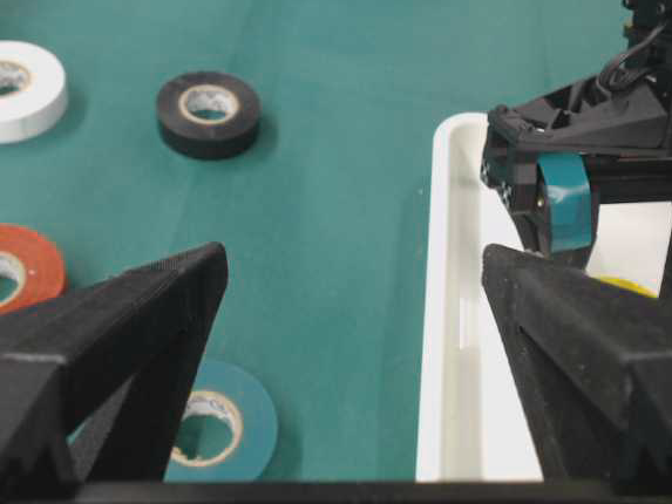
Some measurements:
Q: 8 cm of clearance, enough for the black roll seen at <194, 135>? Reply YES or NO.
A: YES
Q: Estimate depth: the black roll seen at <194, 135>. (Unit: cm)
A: 46 cm or so.
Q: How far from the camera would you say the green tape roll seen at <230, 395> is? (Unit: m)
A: Roughly 0.36 m.
